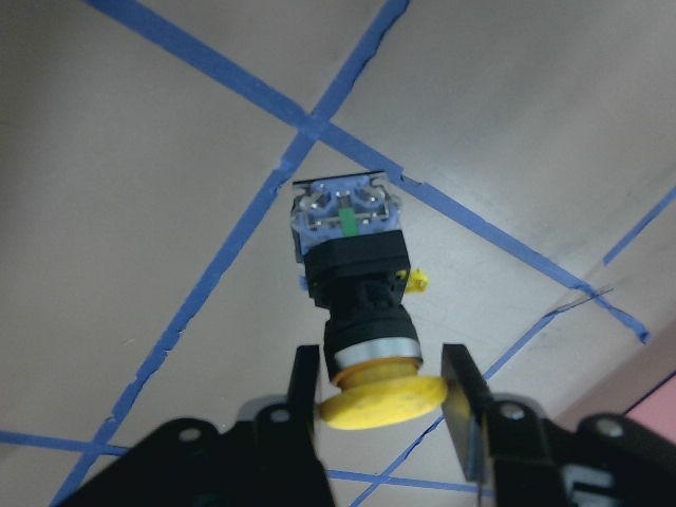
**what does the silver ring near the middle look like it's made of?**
It looks like metal.

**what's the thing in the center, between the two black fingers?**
It's a push-button switch with a yellow cap.

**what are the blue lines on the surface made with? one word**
Tape

**Along the viewing direction, how far away is the button located at [355, 264]? Give it in cm.**
16.2

**depth from camera for pixel [528, 289]
Give it in cm.**
34.5

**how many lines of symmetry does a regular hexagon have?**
A regular hexagon has six lines of symmetry.

